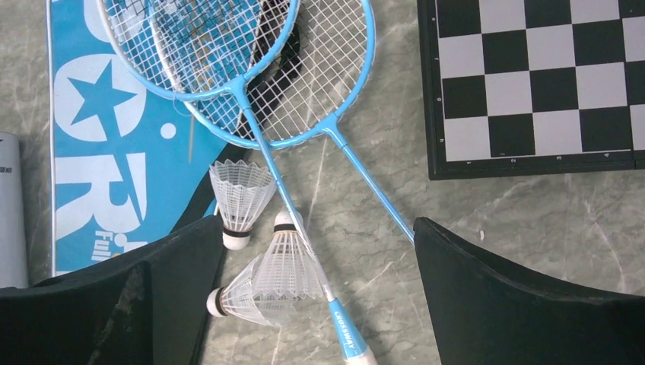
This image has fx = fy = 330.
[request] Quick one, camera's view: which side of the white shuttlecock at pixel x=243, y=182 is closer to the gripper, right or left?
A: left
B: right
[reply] B
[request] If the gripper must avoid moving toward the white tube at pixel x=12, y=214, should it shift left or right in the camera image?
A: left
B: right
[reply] B
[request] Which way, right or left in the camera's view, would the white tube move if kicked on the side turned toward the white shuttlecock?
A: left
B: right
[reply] A
